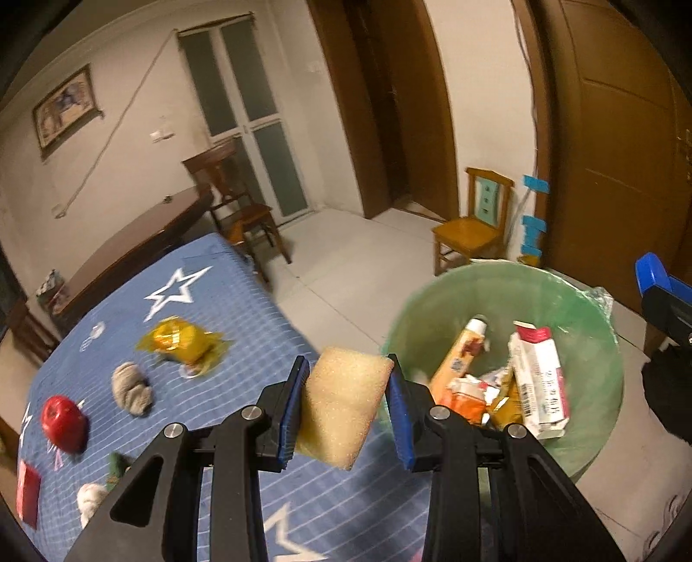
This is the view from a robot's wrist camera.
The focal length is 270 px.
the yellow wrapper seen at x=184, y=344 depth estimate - 234 millimetres
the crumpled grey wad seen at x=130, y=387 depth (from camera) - 198 millimetres
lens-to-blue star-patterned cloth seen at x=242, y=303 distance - 310 millimetres
